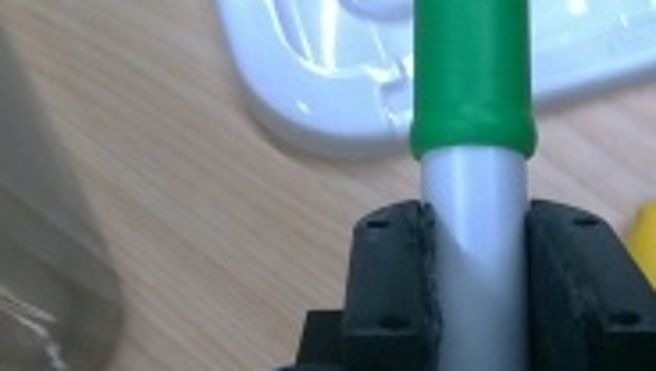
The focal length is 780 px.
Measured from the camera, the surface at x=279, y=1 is 9.2 inches away.
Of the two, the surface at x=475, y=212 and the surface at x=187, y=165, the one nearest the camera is the surface at x=475, y=212.
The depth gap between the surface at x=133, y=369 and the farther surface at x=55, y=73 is 1.4 inches.
